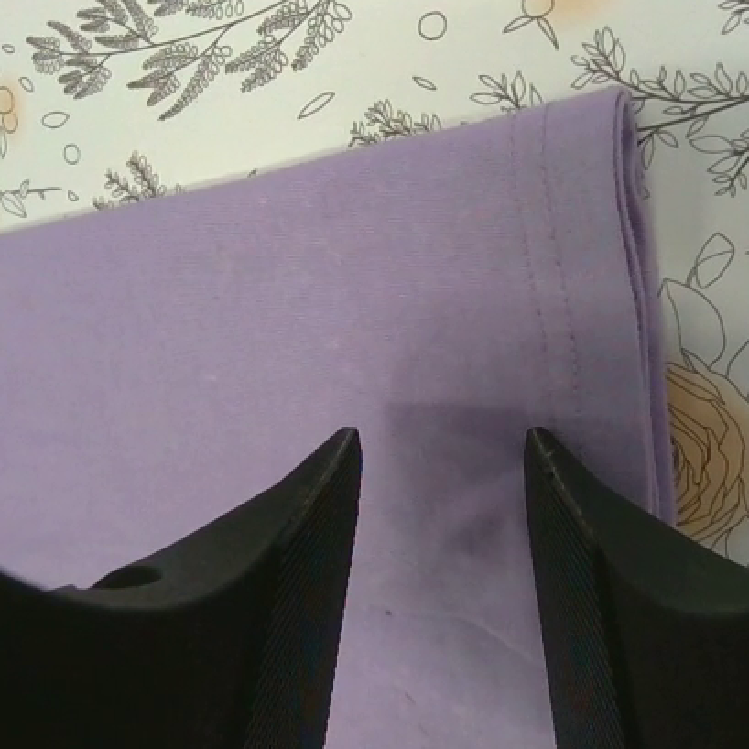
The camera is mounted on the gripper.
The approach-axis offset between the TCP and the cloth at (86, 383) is 5.0cm.
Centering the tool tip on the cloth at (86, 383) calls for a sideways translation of 10.8cm left.
